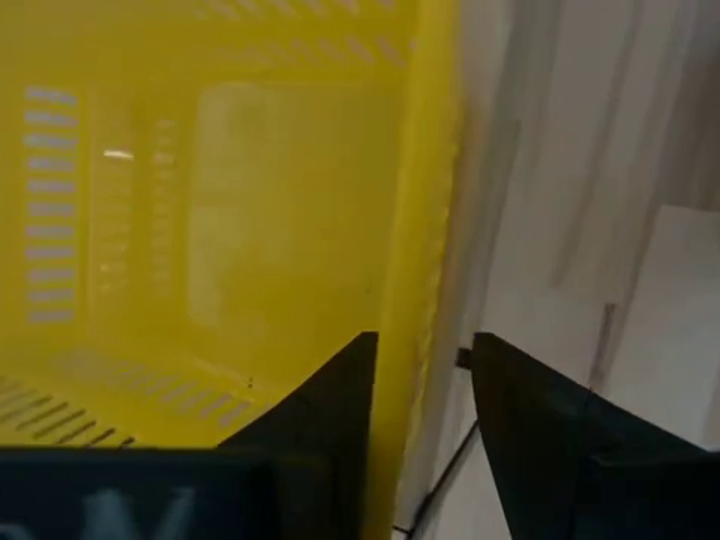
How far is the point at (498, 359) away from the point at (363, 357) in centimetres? Approx. 2.5 centimetres
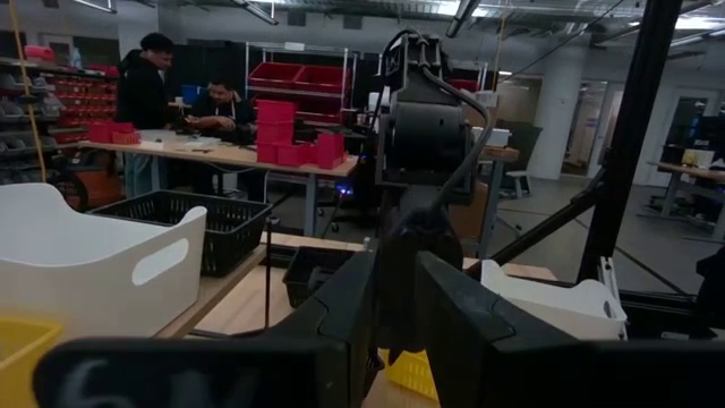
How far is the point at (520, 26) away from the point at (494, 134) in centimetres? Approx. 344.1 centimetres
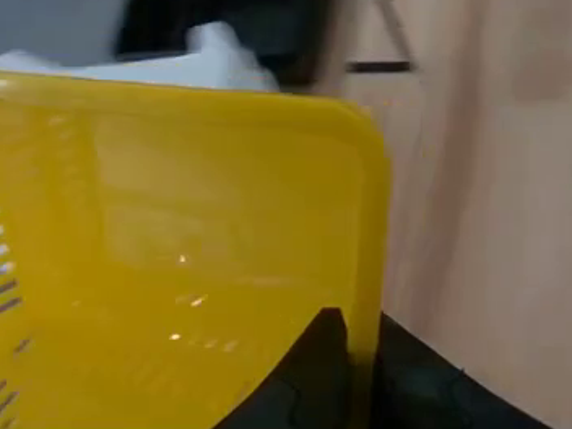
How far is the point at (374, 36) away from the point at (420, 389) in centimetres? Approx. 53.7 centimetres
